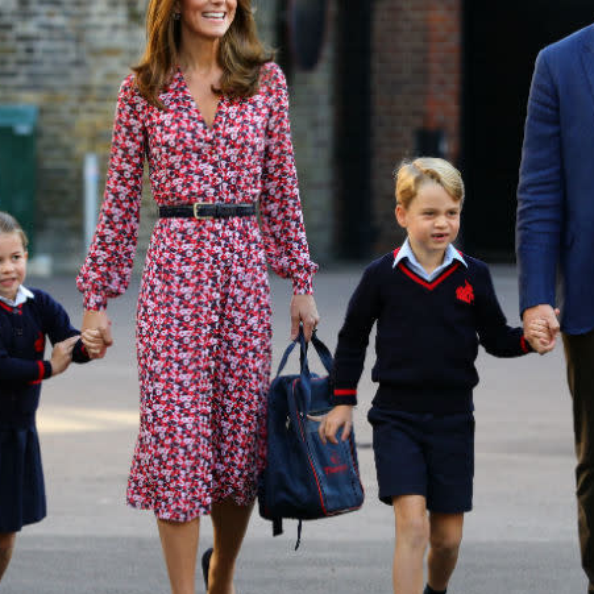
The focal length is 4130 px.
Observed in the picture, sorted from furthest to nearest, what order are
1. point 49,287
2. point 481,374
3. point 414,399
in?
point 49,287 > point 481,374 > point 414,399

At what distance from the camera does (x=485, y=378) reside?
78.8ft

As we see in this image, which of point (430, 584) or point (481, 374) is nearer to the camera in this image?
point (430, 584)

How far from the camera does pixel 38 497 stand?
37.6 ft

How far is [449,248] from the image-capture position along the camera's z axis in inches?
439

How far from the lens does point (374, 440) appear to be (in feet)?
36.2

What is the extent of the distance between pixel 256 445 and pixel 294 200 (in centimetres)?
75

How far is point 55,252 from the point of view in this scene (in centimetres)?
3881

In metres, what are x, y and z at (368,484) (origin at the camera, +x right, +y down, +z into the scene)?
(0.29, 0.76, 16.84)

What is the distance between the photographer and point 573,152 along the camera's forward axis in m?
10.9

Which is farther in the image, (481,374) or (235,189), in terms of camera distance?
(481,374)

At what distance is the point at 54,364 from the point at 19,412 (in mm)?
264

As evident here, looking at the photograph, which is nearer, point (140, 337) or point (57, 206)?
point (140, 337)

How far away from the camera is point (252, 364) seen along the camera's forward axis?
1111 cm

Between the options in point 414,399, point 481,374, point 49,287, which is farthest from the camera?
point 49,287

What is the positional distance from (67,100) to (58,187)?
84cm

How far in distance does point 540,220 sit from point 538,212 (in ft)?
0.09

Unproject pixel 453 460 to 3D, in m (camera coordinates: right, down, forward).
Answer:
(0.41, 0.43, 10.89)

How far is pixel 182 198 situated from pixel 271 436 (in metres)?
0.68

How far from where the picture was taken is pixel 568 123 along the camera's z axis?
430 inches

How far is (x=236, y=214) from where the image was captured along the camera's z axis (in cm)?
1110

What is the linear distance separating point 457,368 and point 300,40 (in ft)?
95.4

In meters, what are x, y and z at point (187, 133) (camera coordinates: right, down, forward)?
(-0.29, -0.44, 11.04)
